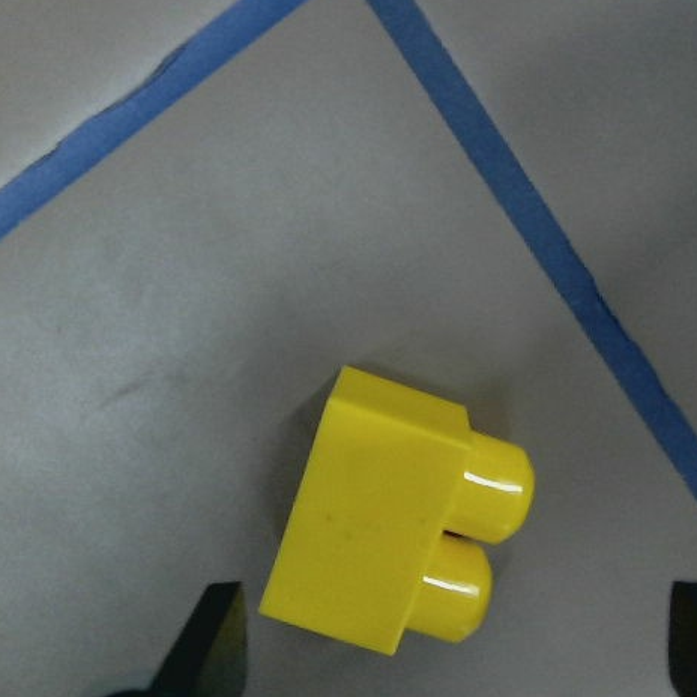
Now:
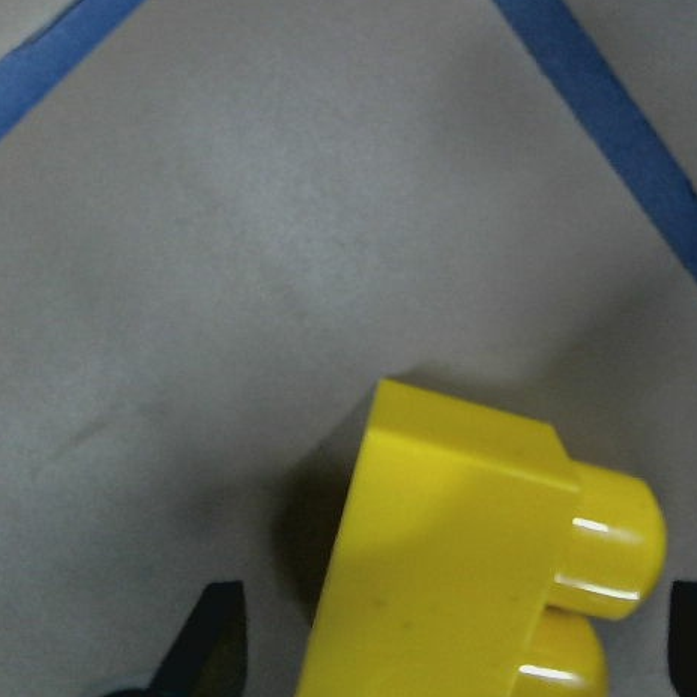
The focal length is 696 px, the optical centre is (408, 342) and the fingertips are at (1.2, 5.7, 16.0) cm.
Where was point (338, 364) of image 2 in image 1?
[314, 353]
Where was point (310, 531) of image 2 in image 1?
[286, 469]
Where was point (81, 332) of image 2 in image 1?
[128, 317]
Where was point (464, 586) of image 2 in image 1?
[389, 510]
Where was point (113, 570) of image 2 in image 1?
[136, 494]
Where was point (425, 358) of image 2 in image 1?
[379, 355]
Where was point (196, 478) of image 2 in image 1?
[204, 428]
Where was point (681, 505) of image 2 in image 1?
[554, 471]
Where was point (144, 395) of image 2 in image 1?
[170, 366]
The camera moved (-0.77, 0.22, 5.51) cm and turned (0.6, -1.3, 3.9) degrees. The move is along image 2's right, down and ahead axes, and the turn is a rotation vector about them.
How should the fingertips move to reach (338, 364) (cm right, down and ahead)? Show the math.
In image 1: (314, 353)
Lens distortion: small
With the camera's turn undone = (314, 353) rotated by (-0.6, 1.3, -3.9) degrees = (331, 366)
Disparity in x = 331 - 338 = -7 px, too small to triangulate
Depth ≈ 14.2 cm
Right of the camera = (x - centre x) · depth / focal length = (338 - 408) · 14.2 / 696 = -1.4 cm
Down from the camera = (y - centre y) · depth / focal length = (364 - 342) · 14.2 / 696 = 0.4 cm
Offset = (right, down, depth) - fingertips = (-1.4, 0.4, 14.2) - (1.2, 5.7, 16.0) = (-2.6, -5.3, -1.8) cm
Is that point where the fingertips would close? no
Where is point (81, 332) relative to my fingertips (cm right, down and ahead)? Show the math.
In image 1: (128, 317)
Lens distortion: small
With the camera's turn undone = (128, 317) rotated by (-0.6, 1.3, -3.9) degrees = (145, 343)
Disparity in x = 145 - 81 = 64 px
Pixels from centre = 145 - 408 = -263 px
Depth = (focal length · move right - pixels from centre · move ahead) / disparity = (696 · (-0.77) - (-263) · 5.51) / 64 = (-535.92 - (-1449.13)) / 64 = 913.21 / 64 = 14.3 cm
Right of the camera = (x - centre x) · depth / focal length = (81 - 408) · 14.3 / 696 = -6.7 cm
Down from the camera = (y - centre y) · depth / focal length = (332 - 342) · 14.3 / 696 = -0.2 cm
Offset = (right, down, depth) - fingertips = (-6.7, -0.2, 14.3) - (1.2, 5.7, 16.0) = (-7.9, -5.9, -1.7) cm
Is that point where the fingertips would close? no
